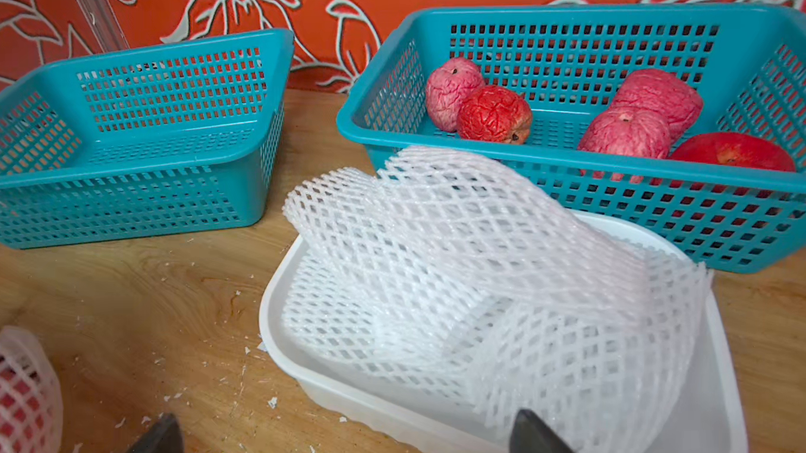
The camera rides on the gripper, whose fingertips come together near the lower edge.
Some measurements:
Which way should the end effector shift to line up with the white tray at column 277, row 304, left or right? -> Left
fingertips—the empty basket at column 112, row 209 distance? (Unit: meters) -> About 0.365 m
Guess how far the white tray is from the lens. (Unit: meters) -> About 0.258 m
